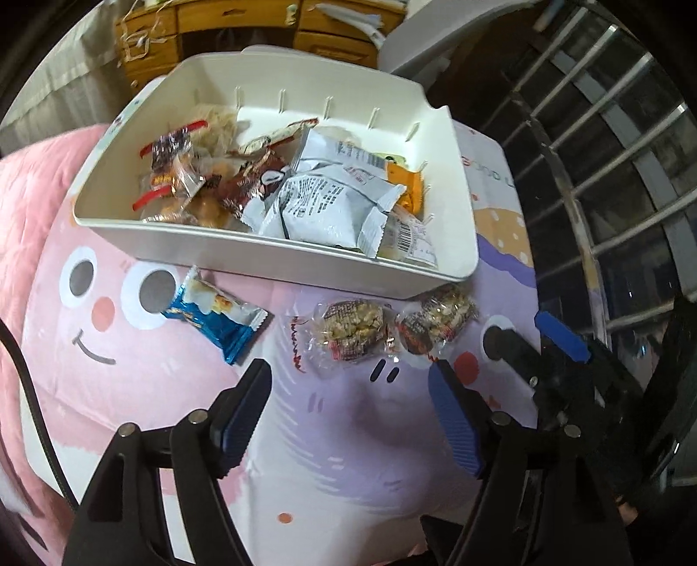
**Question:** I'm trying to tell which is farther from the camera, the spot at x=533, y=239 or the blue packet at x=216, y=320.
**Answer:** spot at x=533, y=239

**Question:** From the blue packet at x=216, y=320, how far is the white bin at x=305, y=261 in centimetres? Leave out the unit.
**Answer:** 8.6

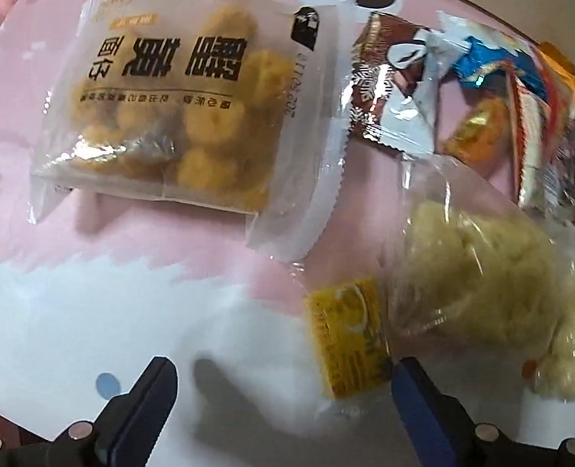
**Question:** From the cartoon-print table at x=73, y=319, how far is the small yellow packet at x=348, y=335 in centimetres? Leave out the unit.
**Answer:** 11.8

